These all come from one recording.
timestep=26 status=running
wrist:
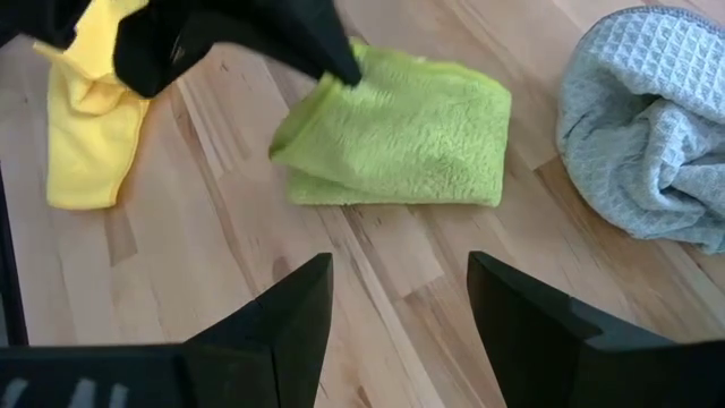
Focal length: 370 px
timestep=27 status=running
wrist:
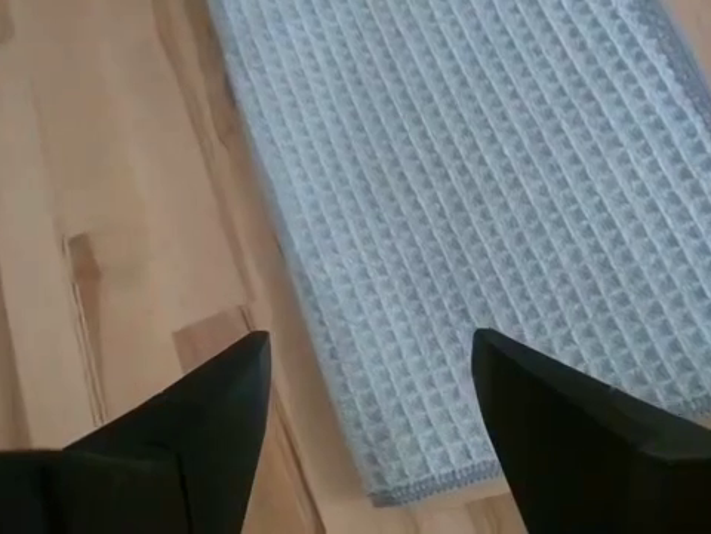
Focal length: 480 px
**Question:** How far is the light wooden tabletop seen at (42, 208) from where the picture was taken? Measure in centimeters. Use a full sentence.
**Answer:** From the lens, the light wooden tabletop seen at (42, 208) is about 23.6 cm away.

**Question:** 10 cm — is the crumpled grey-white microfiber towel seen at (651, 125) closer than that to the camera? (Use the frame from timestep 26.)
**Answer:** no

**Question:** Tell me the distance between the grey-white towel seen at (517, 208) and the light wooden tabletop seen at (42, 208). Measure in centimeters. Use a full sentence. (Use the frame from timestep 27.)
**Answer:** distance from the grey-white towel seen at (517, 208) to the light wooden tabletop seen at (42, 208) is roughly 22.9 cm

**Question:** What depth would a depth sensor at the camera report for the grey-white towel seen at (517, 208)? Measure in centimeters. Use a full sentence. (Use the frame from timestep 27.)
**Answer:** The distance from the camera to the grey-white towel seen at (517, 208) is 19.1 cm.

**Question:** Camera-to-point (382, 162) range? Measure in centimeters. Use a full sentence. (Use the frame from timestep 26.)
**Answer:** Judging by eye, point (382, 162) is 22.4 cm from the camera.

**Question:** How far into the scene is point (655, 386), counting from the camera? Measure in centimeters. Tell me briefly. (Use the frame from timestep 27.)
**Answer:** Measured from the camera, point (655, 386) is 17.4 cm away.

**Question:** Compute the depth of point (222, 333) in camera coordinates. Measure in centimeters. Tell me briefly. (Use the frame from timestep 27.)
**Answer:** From the lens, point (222, 333) is about 20.8 cm away.

